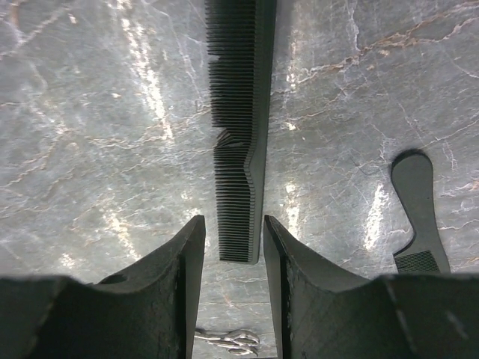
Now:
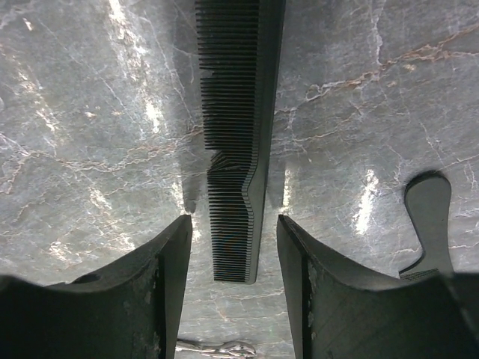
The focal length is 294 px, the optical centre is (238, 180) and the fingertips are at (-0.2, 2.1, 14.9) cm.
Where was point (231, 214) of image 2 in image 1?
[235, 190]
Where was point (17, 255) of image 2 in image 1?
[44, 231]
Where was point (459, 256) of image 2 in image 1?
[449, 238]
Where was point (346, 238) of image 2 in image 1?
[341, 217]
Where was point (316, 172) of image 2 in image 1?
[309, 150]
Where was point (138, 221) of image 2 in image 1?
[152, 197]
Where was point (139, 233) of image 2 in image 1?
[153, 210]
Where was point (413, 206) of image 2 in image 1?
[399, 184]
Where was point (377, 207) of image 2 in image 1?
[367, 185]
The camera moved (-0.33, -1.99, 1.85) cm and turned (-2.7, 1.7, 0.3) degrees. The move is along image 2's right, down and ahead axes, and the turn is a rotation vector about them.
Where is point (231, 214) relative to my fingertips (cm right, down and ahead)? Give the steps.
Same point in image 1: (235, 190)
Lens distortion: small
Without the rotation = (235, 190) rotated by (2.7, -1.7, -0.3) degrees = (226, 176)
Shift in y = 176 − 214 = -38 px
Pixels from centre = 176 − 180 = -4 px
Depth = (focal length × move down − pixels from centre × move ahead) ÷ shift = (294 × (-1.99) − (-4) × 1.85) ÷ (-38) = (-585.06 − (-7.4)) ÷ (-38) = -577.66 ÷ (-38) = 15.2 cm
Right of the camera = (x − centre x) × depth ÷ focal length = (231 − 238) × 15.2 ÷ 294 = -0.4 cm
Down from the camera = (y − centre y) × depth ÷ focal length = (214 − 180) × 15.2 ÷ 294 = 1.8 cm
From the fingertips = (right, down, depth) − fingertips = (-0.4, 1.8, 15.2) − (-0.2, 2.1, 14.9) = (-0.2, -0.3, 0.3) cm
Would the fingertips close on that exact spot? yes
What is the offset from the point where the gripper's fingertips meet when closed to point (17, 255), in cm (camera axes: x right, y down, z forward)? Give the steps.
Same point in image 1: (44, 231)
Lens distortion: small
Without the rotation = (44, 231) rotated by (2.7, -1.7, -0.3) degrees = (33, 219)
Shift in y = 219 − 255 = -36 px
Pixels from centre = 219 − 180 = 39 px
Depth = (focal length × move down − pixels from centre × move ahead) ÷ shift = (294 × (-1.99) − 39 × 1.85) ÷ (-36) = (-585.06 − 72.15) ÷ (-36) = -657.21 ÷ (-36) = 18.3 cm
Right of the camera ≈ -14.0 cm
Down from the camera ≈ 4.7 cm
From the fingertips = (right, down, depth) − fingertips = (-14.0, 4.7, 18.3) − (-0.2, 2.1, 14.9) = (-13.8, 2.6, 3.4) cm
Would the fingertips close on that exact spot? no
